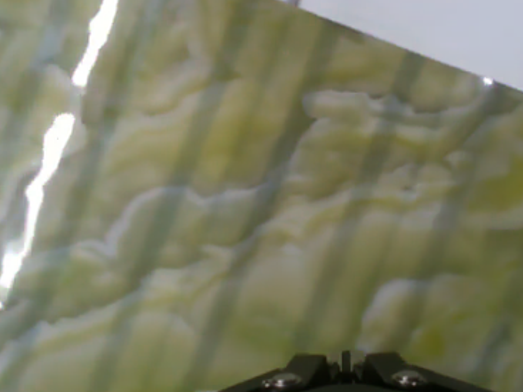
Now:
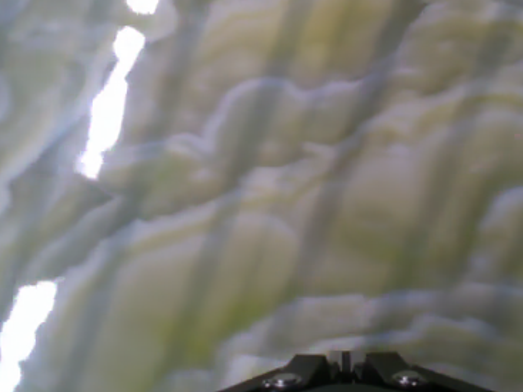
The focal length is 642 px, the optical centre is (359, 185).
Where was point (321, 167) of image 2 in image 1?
[219, 267]
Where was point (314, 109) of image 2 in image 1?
[213, 214]
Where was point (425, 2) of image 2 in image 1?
[313, 118]
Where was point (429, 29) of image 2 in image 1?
[315, 142]
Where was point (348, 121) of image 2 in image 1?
[244, 225]
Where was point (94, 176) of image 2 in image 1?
[4, 282]
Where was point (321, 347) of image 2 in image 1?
out of view
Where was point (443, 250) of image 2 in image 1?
[334, 341]
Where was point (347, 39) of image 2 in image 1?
[242, 151]
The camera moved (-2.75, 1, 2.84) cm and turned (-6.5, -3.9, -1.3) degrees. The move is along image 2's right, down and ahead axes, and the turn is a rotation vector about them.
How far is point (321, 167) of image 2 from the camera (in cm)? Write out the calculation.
In image 1: (219, 267)
Lens distortion: small
Corrected for the turn = (219, 267) rotated by (6.5, 3.9, 1.3) degrees = (264, 191)
Shift in x = 264 - 321 = -57 px
Pixels from centre = 264 - 359 = -95 px
Depth = (focal length · move right - pixels from centre · move ahead) / shift = (642 · (-2.75) - (-95) · 2.84) / (-57) = (-1765.5 - (-269.8)) / (-57) = -1495.7 / (-57) = 26.2 cm
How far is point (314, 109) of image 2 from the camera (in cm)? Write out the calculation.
In image 1: (213, 214)
Lens distortion: small
Corrected for the turn = (213, 214) rotated by (6.5, 3.9, 1.3) degrees = (258, 138)
Shift in x = 258 - 314 = -56 px
Pixels from centre = 258 - 359 = -101 px
Depth = (focal length · move right - pixels from centre · move ahead) / shift = (642 · (-2.75) - (-101) · 2.84) / (-56) = (-1765.5 - (-286.84)) / (-56) = -1478.66 / (-56) = 26.4 cm
